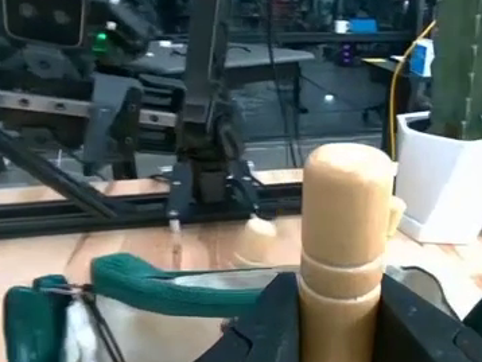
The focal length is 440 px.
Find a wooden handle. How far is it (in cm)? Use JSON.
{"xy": [349, 167], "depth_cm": 8.0}
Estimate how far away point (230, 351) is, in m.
0.066
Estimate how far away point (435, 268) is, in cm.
49.7
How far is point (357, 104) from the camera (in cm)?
365.7
